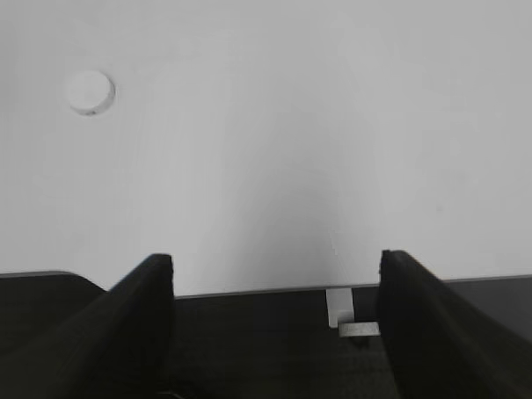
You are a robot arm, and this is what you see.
the cap forward distance from tips along the approach axis (cm): 26.5
left-right and up-down from the tool axis to the cap (cm; use signs: + is left and up): [15.0, 0.2]
